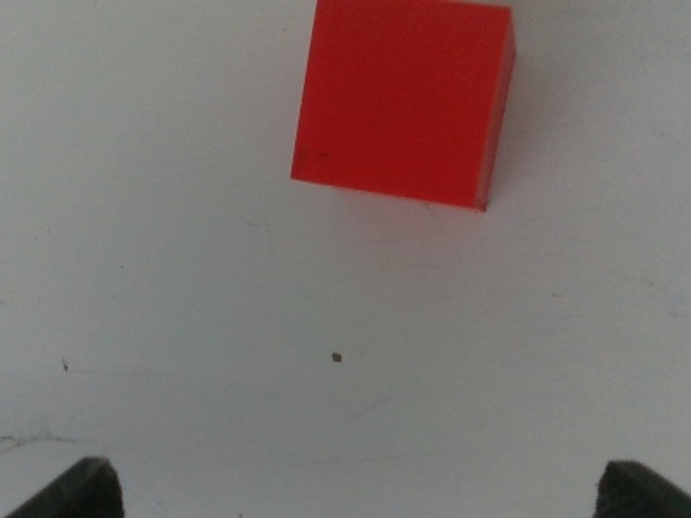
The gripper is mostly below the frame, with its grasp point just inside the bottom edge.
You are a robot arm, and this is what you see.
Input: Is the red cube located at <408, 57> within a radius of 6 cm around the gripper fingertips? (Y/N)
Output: N.
